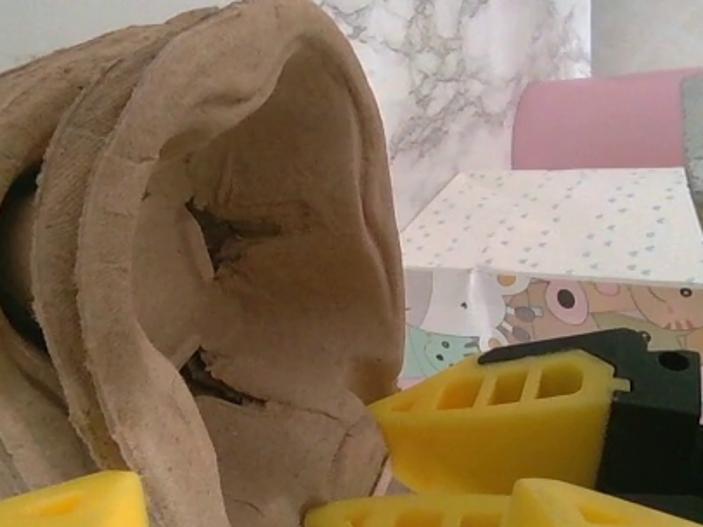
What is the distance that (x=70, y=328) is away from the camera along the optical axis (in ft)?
0.271

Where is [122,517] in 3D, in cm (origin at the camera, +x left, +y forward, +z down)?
(2.9, 8.2, 3.2)

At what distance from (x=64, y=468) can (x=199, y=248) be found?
2.99 inches

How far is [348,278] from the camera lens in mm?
175

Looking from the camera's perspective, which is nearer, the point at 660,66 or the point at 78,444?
the point at 78,444

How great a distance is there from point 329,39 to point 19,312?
8.0 centimetres

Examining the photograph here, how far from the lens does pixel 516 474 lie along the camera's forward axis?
155 mm

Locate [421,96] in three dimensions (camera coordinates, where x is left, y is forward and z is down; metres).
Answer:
(-0.036, 0.359, -0.087)

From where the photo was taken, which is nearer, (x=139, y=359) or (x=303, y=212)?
(x=139, y=359)

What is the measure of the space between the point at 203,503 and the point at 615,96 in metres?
0.425

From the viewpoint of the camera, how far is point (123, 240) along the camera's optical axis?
0.085m

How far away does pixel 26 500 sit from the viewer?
0.255 ft

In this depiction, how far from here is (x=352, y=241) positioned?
0.169 m

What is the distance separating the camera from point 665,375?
5.65 inches

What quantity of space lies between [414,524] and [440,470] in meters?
0.035

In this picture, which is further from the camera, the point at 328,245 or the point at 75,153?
the point at 328,245

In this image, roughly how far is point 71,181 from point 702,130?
0.272 ft

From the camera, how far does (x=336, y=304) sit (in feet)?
0.582

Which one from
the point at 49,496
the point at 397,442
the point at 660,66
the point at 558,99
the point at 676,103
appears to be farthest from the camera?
the point at 660,66

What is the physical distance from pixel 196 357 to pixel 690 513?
0.112 m

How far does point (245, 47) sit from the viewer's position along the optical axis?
0.111 metres

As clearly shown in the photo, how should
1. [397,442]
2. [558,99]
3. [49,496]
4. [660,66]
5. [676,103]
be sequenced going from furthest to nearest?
[660,66]
[558,99]
[676,103]
[397,442]
[49,496]

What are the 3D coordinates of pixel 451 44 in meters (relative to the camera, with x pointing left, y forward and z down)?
(-0.055, 0.384, -0.121)
